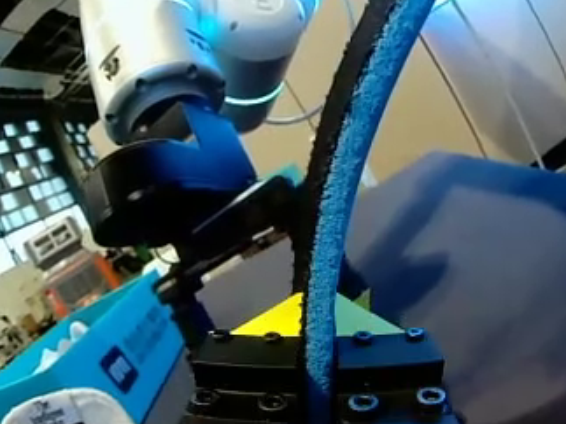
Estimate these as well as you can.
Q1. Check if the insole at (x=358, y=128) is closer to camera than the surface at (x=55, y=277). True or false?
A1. true

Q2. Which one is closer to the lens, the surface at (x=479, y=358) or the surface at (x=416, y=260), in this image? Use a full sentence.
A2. For the surface at (x=479, y=358) versus the surface at (x=416, y=260), closer to the camera is the surface at (x=479, y=358).

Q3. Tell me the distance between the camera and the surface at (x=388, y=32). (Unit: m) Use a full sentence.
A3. The distance between the lens and the surface at (x=388, y=32) is 0.055 metres.

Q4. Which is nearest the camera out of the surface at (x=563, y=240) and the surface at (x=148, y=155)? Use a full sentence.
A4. Of the surface at (x=563, y=240) and the surface at (x=148, y=155), the lower depth value goes to the surface at (x=148, y=155).

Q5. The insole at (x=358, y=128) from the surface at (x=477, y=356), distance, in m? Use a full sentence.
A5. The distance separating the insole at (x=358, y=128) and the surface at (x=477, y=356) is roughly 0.262 metres.

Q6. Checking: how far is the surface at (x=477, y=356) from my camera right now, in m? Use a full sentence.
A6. The surface at (x=477, y=356) appears at a camera distance of 0.245 metres.

